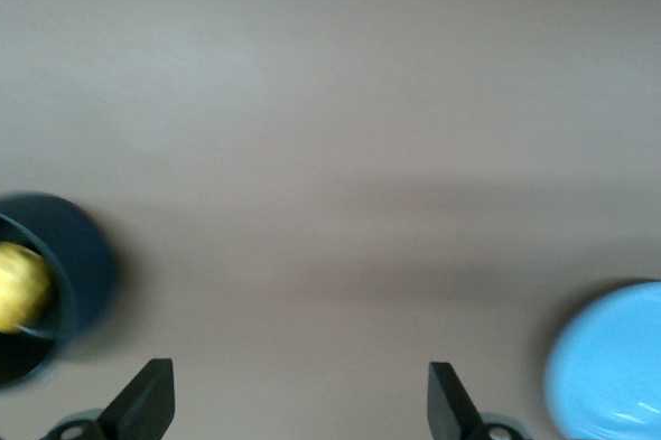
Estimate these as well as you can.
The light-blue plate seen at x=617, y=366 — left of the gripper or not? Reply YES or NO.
NO
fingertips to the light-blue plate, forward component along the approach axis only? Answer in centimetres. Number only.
24.8
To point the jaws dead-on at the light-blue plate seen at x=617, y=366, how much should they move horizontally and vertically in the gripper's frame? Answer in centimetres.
29.6 to the right / 12.4 down
